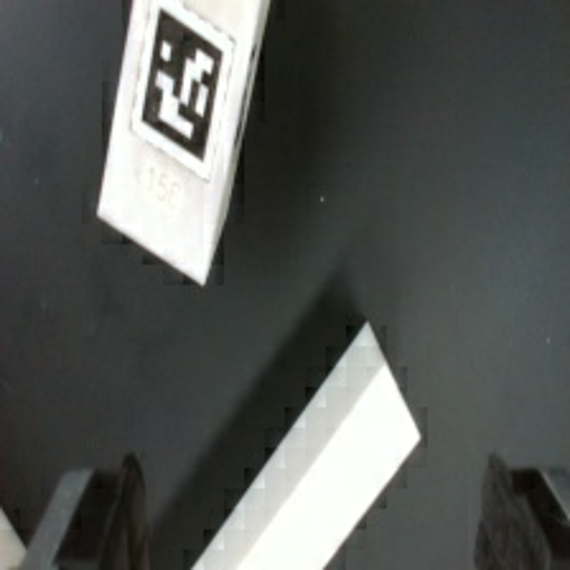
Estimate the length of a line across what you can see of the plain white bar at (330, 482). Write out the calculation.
Physical span ≈ 4.2 cm
Endpoints: (278, 445), (367, 508)
Span in the image = √((367 − 278)² + (508 − 445)²) = 109 px
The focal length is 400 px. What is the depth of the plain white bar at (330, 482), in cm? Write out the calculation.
Distance = focal length × physical span / span in the image = 400 × 4.2 / 109 = 15.4 cm
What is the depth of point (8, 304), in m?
0.164
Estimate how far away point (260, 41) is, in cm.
14.8
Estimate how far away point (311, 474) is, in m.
0.143
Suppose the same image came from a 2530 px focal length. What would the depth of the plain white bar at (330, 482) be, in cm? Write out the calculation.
Distance = focal length × physical span / span in the image = 2530 × 4.2 / 109 = 97.5 cm
